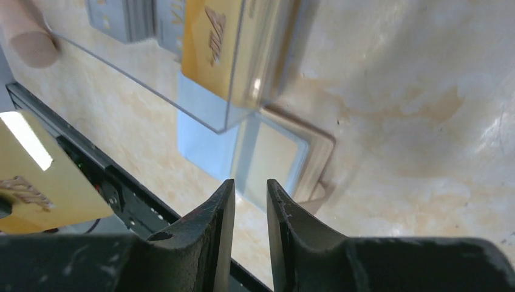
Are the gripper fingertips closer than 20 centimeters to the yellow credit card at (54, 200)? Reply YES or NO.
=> YES.
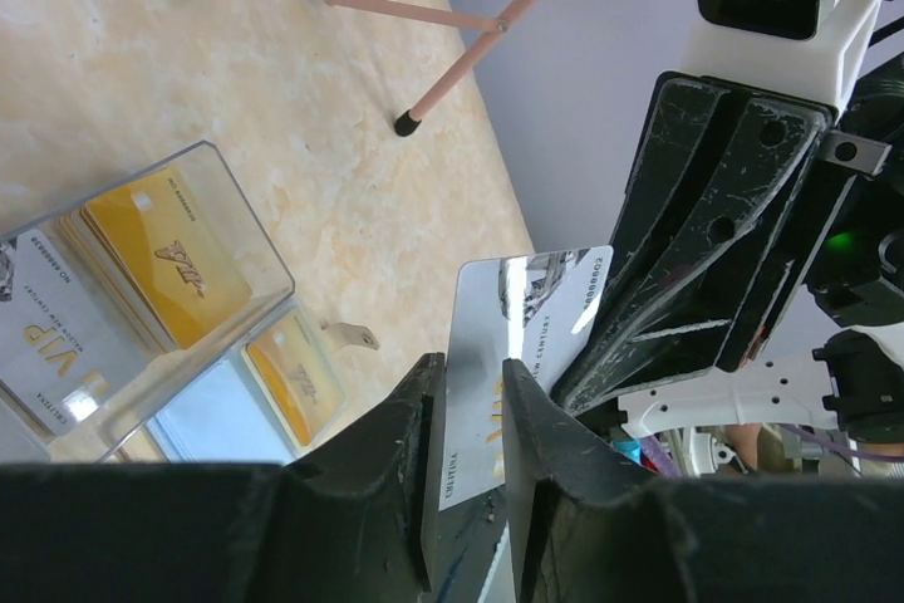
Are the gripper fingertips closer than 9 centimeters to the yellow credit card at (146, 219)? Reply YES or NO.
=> NO.
